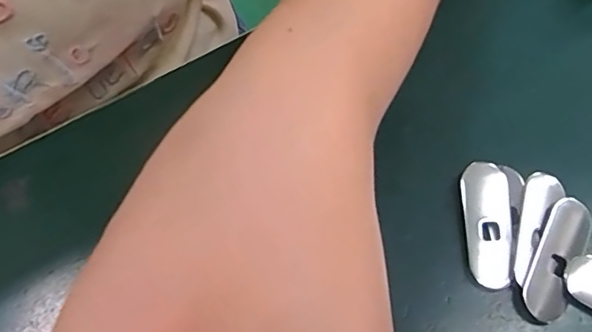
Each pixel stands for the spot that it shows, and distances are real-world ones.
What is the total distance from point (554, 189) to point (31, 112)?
231 millimetres

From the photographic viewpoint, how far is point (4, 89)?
228mm

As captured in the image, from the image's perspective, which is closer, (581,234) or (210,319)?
(210,319)

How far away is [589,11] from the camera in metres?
0.252

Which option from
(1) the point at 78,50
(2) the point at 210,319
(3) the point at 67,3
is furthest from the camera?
(1) the point at 78,50

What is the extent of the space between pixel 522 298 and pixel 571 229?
3.5 centimetres

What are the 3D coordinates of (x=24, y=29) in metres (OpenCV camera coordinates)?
(-0.103, -0.051, 0.208)

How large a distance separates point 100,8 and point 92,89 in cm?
7.0

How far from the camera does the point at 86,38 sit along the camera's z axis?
0.746 ft

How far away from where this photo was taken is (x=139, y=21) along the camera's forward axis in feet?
0.805

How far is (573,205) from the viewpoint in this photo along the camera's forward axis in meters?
0.202

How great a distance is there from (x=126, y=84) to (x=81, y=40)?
6.2 centimetres

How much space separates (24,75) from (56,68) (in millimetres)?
13

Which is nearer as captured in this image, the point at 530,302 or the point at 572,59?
the point at 530,302

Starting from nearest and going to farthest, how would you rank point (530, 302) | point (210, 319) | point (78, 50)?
point (210, 319) → point (530, 302) → point (78, 50)

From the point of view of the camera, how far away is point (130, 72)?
28.6cm

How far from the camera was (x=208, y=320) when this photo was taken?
0.091 meters

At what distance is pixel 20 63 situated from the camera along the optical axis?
0.725ft

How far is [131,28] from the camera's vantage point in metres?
0.244

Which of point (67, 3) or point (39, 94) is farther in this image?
point (39, 94)

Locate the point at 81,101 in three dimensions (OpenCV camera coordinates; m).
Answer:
(-0.111, -0.033, 0.281)

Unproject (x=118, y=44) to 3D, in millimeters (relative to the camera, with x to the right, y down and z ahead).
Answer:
(-80, -55, 245)

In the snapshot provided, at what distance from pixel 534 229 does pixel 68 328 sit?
0.171m
